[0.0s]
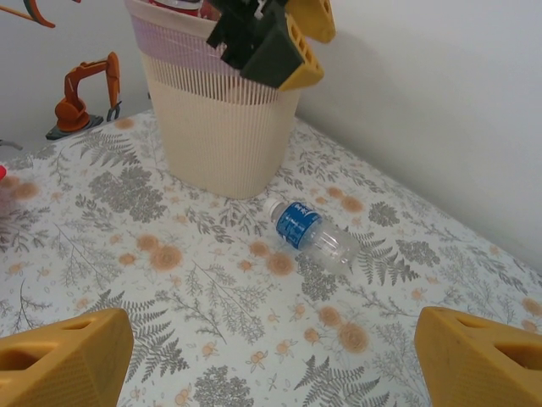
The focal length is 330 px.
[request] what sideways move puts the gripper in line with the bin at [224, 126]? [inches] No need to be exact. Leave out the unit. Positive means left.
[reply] 3
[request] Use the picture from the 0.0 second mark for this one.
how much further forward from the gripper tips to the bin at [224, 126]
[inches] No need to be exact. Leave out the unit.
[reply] 16
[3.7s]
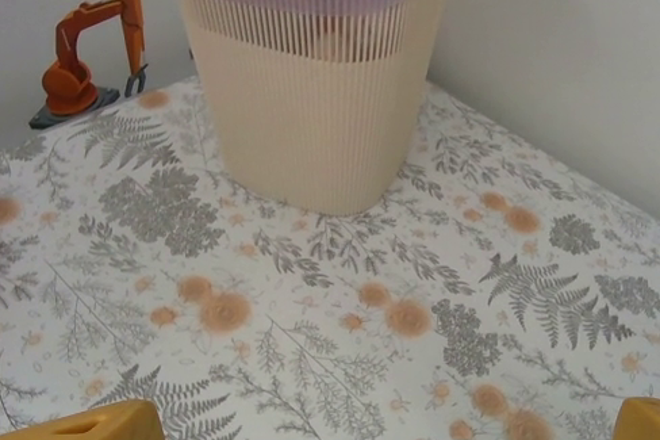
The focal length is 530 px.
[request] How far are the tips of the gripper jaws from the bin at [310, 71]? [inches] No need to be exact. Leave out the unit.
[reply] 16
